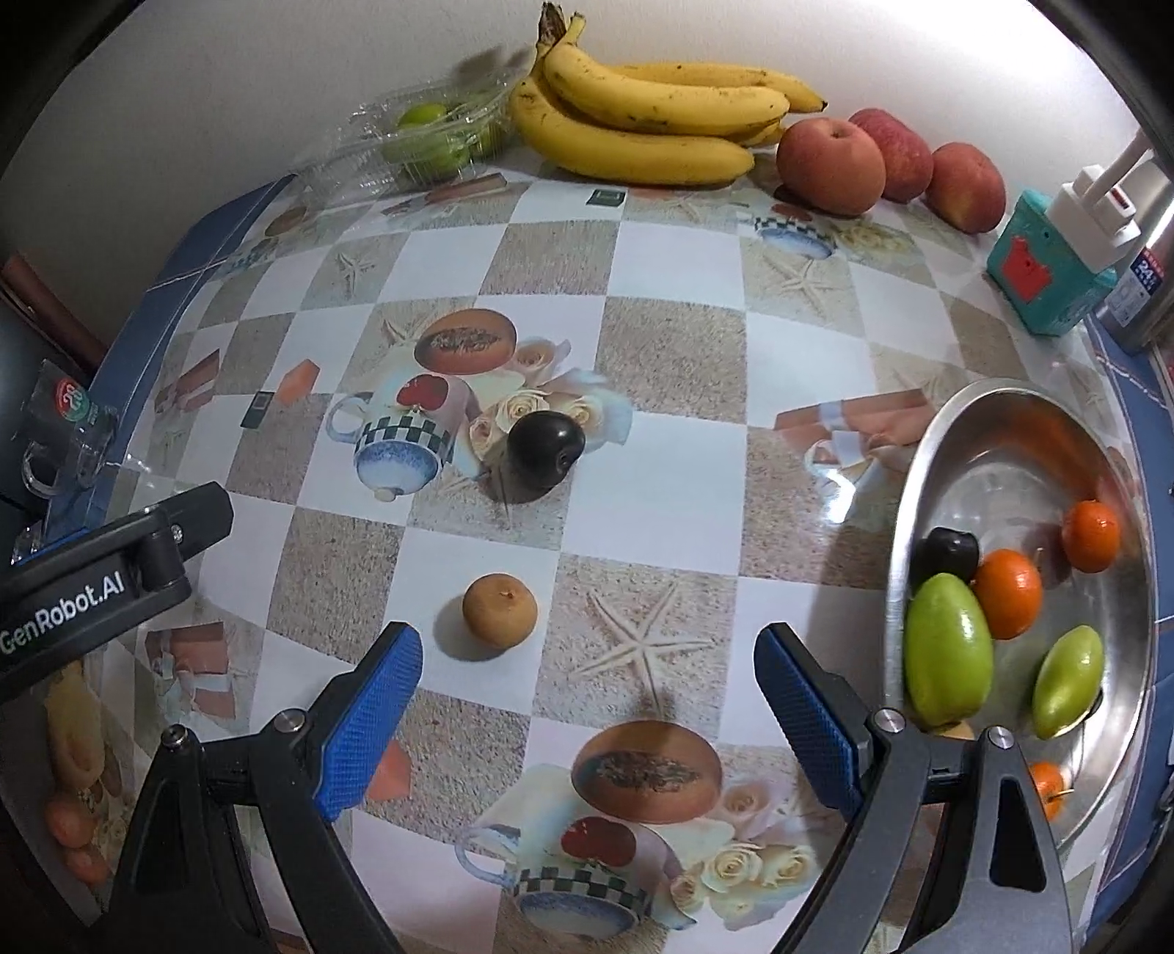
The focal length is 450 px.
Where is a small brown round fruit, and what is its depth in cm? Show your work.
Position in the image: (499, 610)
Edge pixels: (483, 576), (517, 645)
Apparent size = sqrt((517 - 483)**2 + (645 - 576)**2) = 77 px
Real size ~ 2.5 cm
Distance = focal length * real size / apparent size = 450 * 2.5 / 77 = 14.6 cm
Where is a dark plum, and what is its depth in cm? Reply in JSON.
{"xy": [946, 553], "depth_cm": 13.0}
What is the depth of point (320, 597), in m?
0.170
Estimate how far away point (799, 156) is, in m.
0.188
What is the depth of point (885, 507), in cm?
15.7
